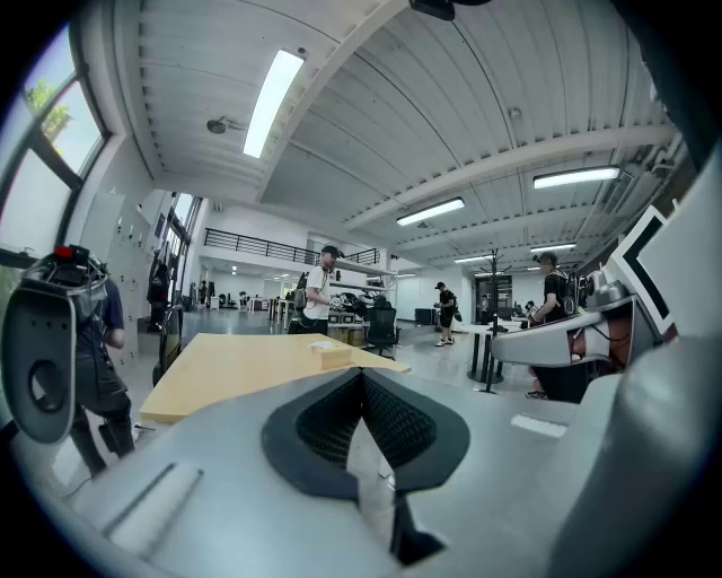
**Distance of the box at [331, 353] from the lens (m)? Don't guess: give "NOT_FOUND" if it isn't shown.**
0.72

